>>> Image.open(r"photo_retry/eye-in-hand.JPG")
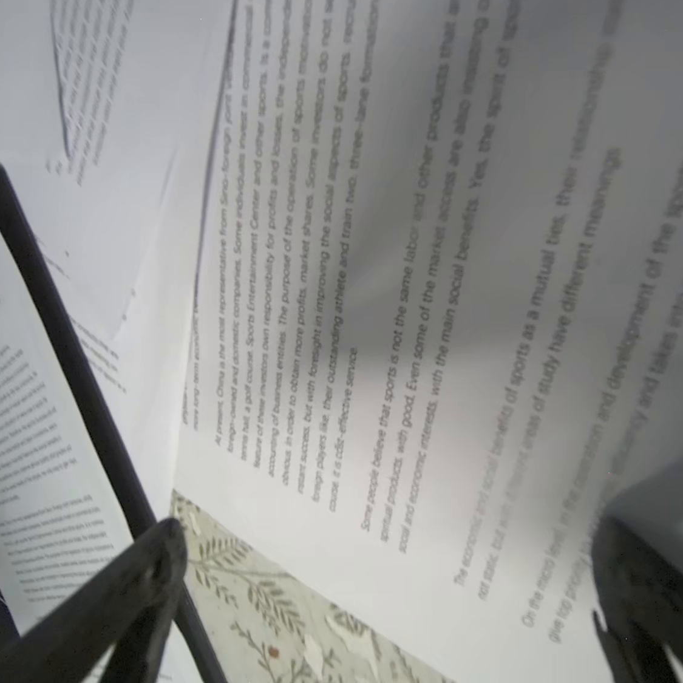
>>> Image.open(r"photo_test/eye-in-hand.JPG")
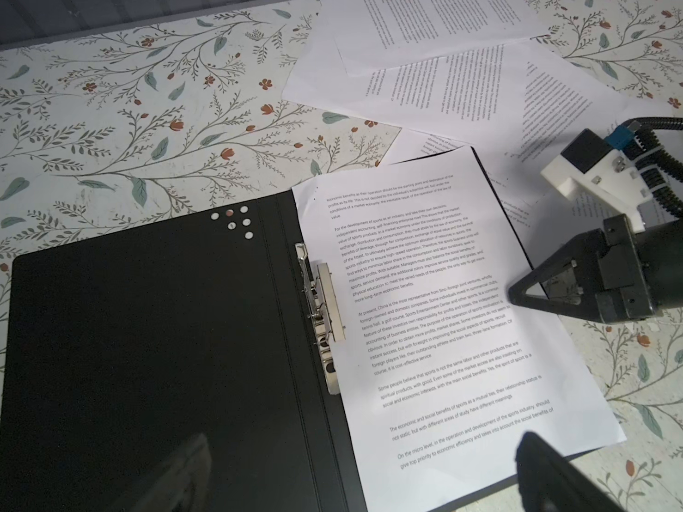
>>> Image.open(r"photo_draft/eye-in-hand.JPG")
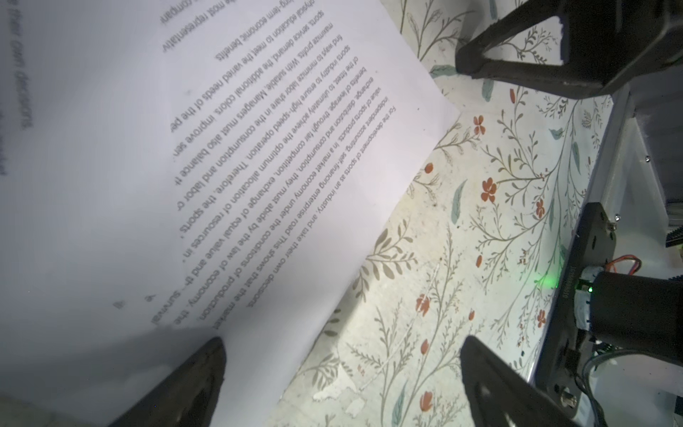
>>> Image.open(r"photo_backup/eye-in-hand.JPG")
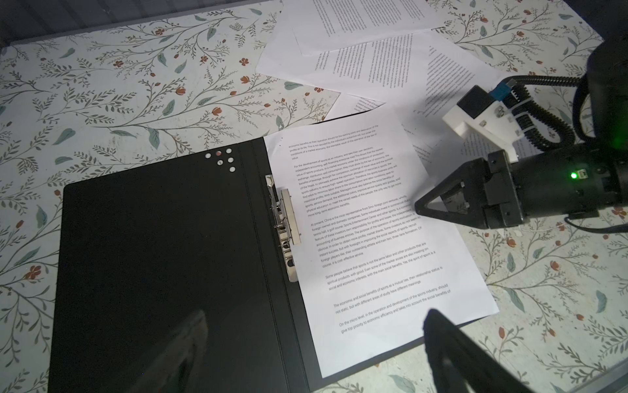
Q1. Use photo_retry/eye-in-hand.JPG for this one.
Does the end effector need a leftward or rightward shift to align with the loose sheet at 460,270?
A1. right

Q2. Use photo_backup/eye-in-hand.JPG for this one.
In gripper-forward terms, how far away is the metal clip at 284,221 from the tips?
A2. 18.3 centimetres

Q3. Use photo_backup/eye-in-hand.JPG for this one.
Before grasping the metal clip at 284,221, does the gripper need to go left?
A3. yes

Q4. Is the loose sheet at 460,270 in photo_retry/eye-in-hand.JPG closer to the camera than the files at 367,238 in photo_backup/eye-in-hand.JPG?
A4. yes

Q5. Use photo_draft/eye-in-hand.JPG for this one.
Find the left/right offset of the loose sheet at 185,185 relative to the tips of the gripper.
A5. left 5.9 centimetres

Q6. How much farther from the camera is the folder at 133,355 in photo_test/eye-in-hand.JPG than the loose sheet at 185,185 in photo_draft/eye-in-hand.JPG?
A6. 18.3 centimetres

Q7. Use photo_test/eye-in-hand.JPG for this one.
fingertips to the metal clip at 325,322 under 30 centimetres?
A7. yes

